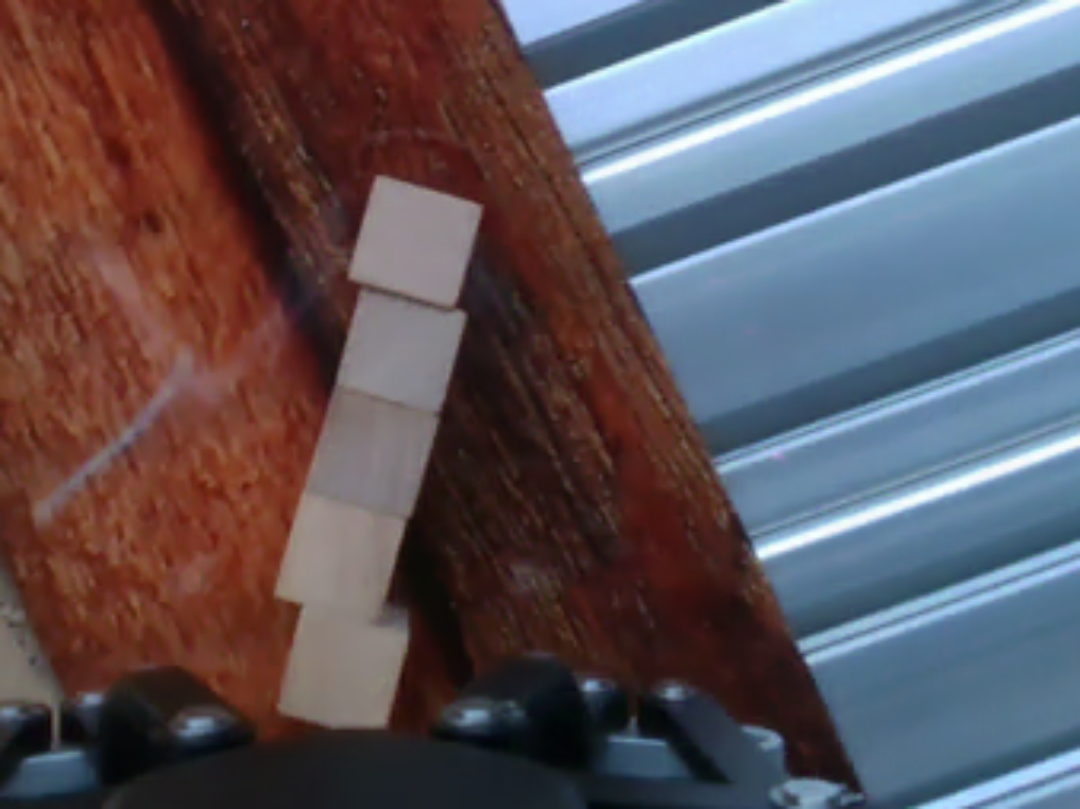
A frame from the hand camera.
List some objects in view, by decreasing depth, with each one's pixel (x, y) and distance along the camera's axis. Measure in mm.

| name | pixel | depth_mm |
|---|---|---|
| light wooden block | [371, 453] | 259 |
| light wooden block | [342, 670] | 258 |
| light wooden block | [339, 555] | 258 |
| light wooden block | [399, 351] | 258 |
| light wooden block | [415, 243] | 255 |

